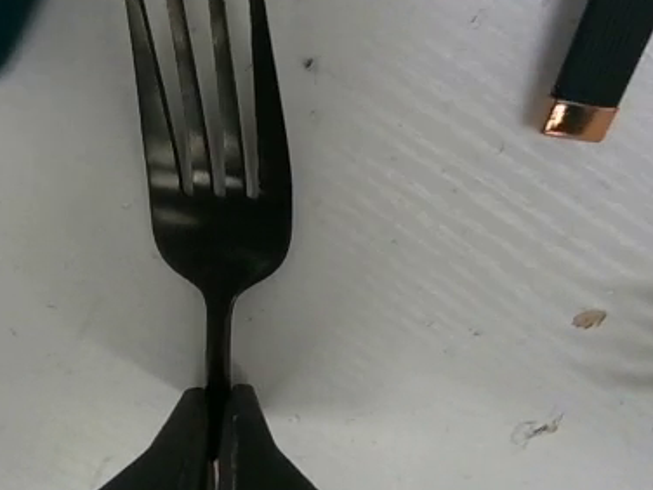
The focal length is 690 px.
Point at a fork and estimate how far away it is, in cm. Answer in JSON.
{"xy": [219, 219], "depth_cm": 12.5}
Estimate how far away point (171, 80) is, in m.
0.12
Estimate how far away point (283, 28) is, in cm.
11.3
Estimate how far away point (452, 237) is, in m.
0.13
